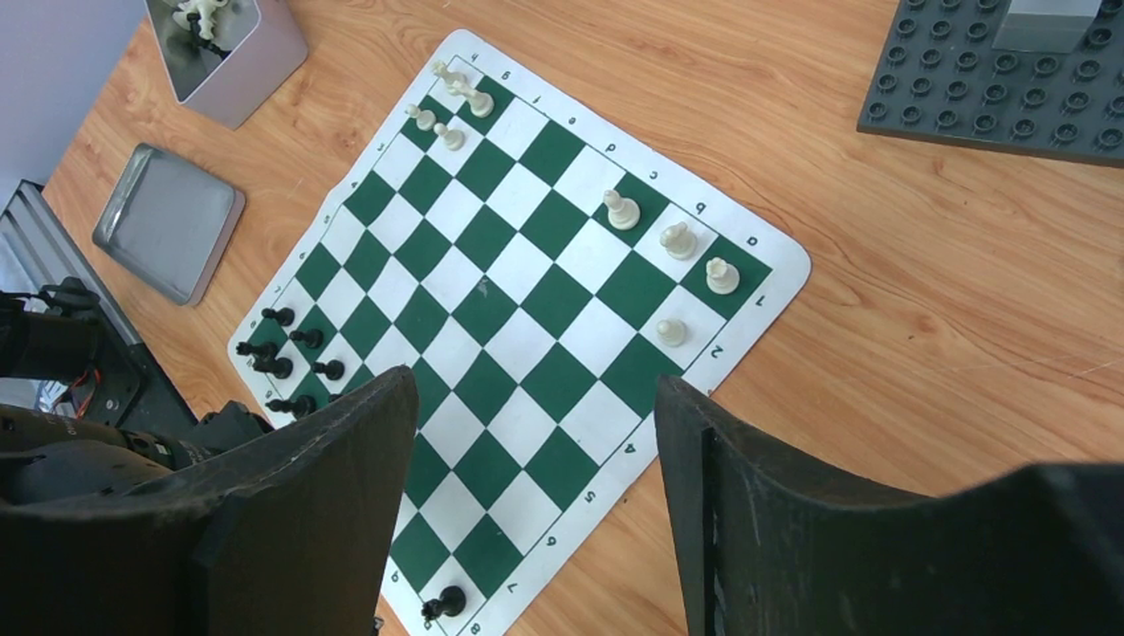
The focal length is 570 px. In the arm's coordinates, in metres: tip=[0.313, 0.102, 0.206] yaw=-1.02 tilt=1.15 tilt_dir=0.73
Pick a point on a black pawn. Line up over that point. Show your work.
Black pawn: pixel (447, 606)
Going straight down, the gripper lands at: (675, 421)
Error right in the picture ≈ -0.146 m
Error up in the picture ≈ -0.108 m
Picture right, in the arm's axes = (cos(yaw), sin(yaw)) = (cos(-1.02), sin(-1.02)) = (0.523, -0.852)
Picture up, in the arm's axes = (-sin(yaw), cos(yaw)) = (0.852, 0.523)
Move = error right · picture right + error up · picture up = -0.146 · (0.523, -0.852) + (-0.108) · (0.852, 0.523) = (-0.168, 0.068) m
Target = tip + move = (0.313, 0.102) + (-0.168, 0.068) = (0.145, 0.170) m
Distance to move = √((-0.168)² + 0.068²) = 0.181 m
Lined up before moving (within 0.02 m)? 0.181 ≥ 0.02, so no
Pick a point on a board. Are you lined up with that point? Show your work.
Board: pixel (461, 272)
Going straight down, the gripper lands at: (675, 421)
Error right in the picture ≈ -0.144 m
Error up in the picture ≈ 0.107 m
Picture right, in the arm's axes = (cos(yaw), sin(yaw)) = (cos(-1.02), sin(-1.02)) = (0.523, -0.852)
Picture up, in the arm's axes = (-sin(yaw), cos(yaw)) = (0.852, 0.523)
Move = error right · picture right + error up · picture up = -0.144 · (0.523, -0.852) + 0.107 · (0.852, 0.523) = (0.016, 0.179) m
Target = tip + move = (0.313, 0.102) + (0.016, 0.179) = (0.329, 0.281) m
Distance to move = √(0.016² + 0.179²) = 0.180 m
Lined up (within 0.02 m)? 0.180 ≥ 0.02, so no
